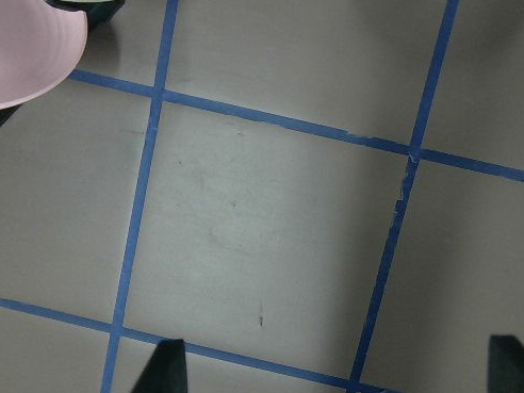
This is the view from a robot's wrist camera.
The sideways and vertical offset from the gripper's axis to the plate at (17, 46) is 25.0 centimetres left and 13.5 centimetres up.
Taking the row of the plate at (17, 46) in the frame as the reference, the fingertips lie below it.
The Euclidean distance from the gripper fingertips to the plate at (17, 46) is 39.4 centimetres.
